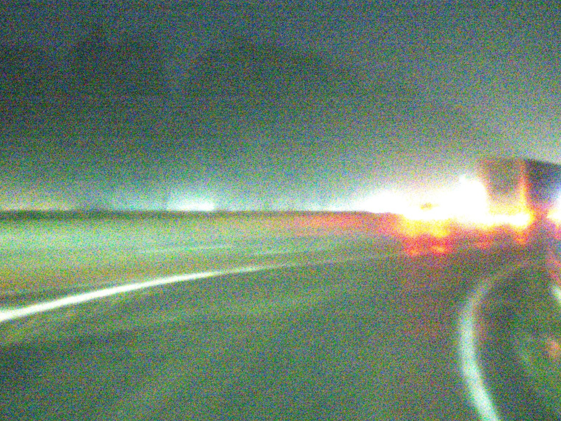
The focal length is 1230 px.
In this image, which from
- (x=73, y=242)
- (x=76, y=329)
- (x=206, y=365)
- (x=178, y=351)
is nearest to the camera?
(x=206, y=365)

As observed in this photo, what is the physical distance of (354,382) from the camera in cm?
1029

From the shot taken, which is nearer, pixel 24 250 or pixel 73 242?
pixel 24 250

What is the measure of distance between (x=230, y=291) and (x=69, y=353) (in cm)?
767

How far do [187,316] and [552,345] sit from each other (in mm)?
4379

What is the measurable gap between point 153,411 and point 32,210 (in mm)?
34568

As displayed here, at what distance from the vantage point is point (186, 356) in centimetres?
1142

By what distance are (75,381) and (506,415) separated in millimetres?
3274

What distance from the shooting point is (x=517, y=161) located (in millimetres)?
66190

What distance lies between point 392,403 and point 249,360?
2300 millimetres

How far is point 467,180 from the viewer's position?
67.2 m

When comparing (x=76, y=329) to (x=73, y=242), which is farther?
(x=73, y=242)

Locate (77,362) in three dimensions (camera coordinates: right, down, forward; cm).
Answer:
(-177, 132, 1071)

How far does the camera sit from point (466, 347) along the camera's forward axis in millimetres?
12712

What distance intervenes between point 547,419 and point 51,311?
829cm

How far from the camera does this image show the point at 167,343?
12.2 m

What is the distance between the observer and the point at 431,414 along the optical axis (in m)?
8.80

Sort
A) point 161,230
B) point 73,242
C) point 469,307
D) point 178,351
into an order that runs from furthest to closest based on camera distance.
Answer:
point 161,230 → point 73,242 → point 469,307 → point 178,351

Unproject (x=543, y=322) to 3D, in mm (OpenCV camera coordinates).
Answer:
(3253, 1374, 15185)

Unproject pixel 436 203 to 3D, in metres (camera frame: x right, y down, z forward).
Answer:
(8.40, -0.35, 66.15)

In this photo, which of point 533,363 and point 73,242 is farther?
point 73,242

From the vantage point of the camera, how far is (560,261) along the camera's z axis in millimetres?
13010

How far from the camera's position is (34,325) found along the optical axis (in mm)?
14015
